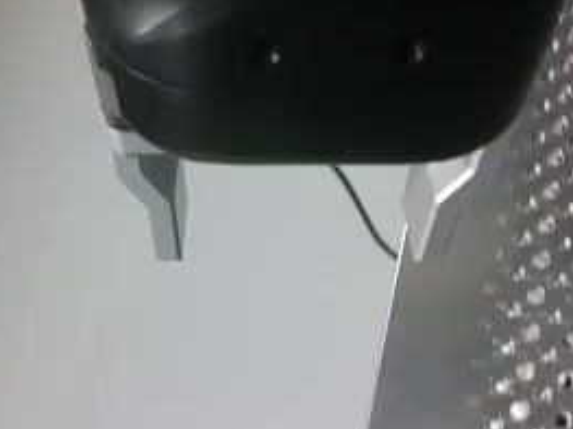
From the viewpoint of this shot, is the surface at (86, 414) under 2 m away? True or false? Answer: true
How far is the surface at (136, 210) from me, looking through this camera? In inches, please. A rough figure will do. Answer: 47 in, roughly.
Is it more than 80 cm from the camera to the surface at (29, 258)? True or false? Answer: true
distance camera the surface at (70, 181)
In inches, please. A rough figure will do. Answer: The depth is 49 in.
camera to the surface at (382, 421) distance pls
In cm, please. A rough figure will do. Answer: Its depth is about 36 cm.
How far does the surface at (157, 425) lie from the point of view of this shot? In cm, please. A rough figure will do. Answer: Looks like 104 cm.
